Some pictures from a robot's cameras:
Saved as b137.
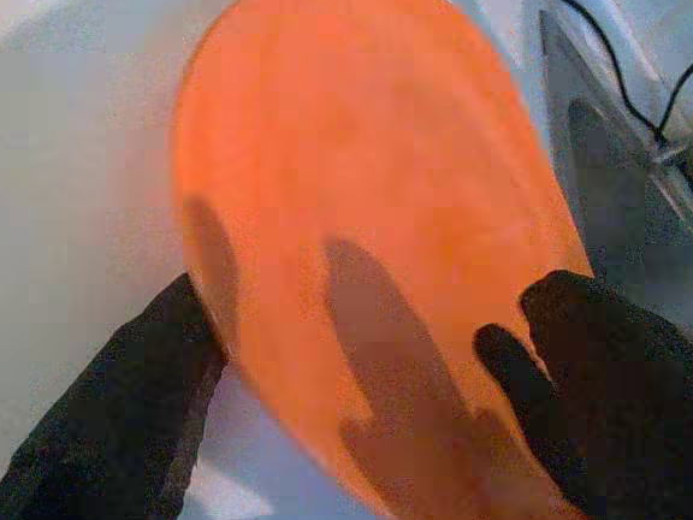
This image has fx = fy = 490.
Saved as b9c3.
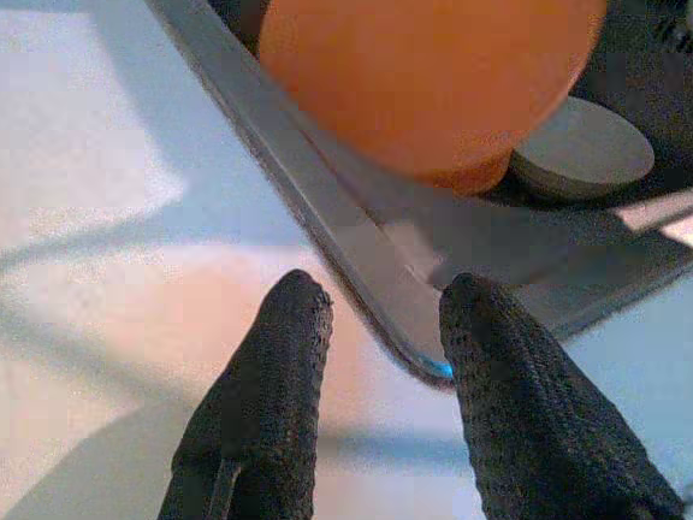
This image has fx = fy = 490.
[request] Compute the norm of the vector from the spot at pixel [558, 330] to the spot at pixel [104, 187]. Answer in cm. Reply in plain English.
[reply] About 15.8 centimetres apart.
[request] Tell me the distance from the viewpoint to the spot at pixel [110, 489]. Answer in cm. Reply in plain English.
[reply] 10.7 centimetres, roughly.
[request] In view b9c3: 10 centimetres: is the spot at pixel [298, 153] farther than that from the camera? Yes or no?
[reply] Yes.
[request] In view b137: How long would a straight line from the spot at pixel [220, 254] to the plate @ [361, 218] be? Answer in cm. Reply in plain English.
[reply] Straight line: 5.8 centimetres.
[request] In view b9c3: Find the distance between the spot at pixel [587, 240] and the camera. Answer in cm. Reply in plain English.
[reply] Roughly 18.8 centimetres.
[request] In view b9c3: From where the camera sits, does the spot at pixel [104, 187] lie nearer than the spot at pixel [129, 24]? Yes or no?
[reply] Yes.
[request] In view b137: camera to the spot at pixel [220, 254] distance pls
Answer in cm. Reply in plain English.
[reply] That's 10.5 centimetres.
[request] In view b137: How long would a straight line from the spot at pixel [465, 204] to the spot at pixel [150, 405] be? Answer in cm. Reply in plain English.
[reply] Close to 16.1 centimetres.
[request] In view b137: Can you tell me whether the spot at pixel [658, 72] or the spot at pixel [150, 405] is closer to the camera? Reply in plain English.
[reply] The spot at pixel [150, 405] is the nearer one.
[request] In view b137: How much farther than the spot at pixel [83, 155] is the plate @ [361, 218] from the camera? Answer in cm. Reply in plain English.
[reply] Around 4.0 centimetres, I think.
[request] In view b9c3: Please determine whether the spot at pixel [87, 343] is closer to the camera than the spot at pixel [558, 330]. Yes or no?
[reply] Yes.
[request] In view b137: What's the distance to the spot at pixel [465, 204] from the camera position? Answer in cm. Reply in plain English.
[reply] About 20.3 centimetres from the camera.
